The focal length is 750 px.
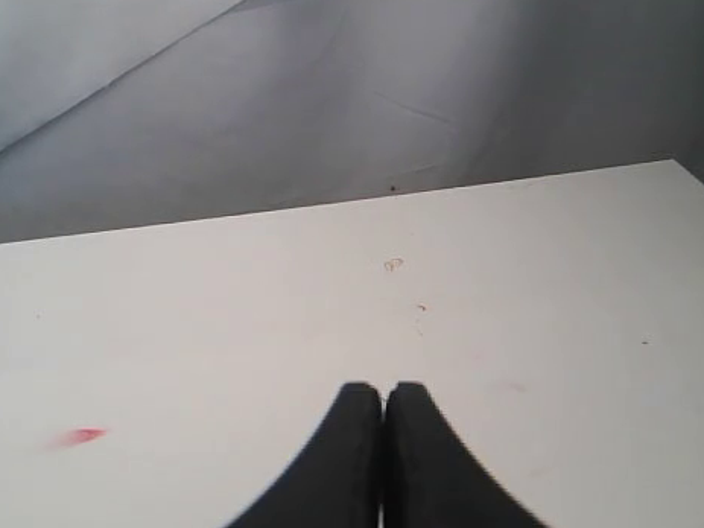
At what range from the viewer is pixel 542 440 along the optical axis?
0.397 m

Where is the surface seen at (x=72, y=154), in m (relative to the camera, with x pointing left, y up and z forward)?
(0.349, 0.137, 0.953)

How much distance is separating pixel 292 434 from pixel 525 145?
0.653 m

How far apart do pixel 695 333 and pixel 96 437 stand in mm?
367

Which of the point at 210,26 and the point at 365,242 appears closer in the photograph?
the point at 365,242

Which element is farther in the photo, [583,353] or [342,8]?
[342,8]

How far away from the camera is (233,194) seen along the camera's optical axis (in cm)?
98.9

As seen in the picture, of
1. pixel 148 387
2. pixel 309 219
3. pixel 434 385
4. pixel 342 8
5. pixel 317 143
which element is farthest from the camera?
pixel 317 143

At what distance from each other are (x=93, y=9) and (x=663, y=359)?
0.732 metres

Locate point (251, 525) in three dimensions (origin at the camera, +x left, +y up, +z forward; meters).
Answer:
(0.010, -0.026, 0.074)

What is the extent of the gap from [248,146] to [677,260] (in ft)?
1.893

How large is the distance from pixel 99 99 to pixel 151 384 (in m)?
0.546

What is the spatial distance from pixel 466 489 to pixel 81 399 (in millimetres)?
440

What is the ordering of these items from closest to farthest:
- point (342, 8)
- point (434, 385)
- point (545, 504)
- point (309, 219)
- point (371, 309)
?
point (545, 504) → point (434, 385) → point (371, 309) → point (309, 219) → point (342, 8)

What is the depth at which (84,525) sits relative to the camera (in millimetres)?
385

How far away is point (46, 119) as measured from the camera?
0.928 m

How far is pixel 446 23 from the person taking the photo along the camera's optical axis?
0.899 metres

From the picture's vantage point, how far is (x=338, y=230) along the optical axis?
647 mm

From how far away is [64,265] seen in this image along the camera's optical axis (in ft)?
2.115

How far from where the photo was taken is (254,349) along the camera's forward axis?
50.5cm

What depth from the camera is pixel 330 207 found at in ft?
2.264

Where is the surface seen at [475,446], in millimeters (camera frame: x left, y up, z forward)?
(-66, -98, 400)

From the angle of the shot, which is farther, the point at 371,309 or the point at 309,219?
the point at 309,219
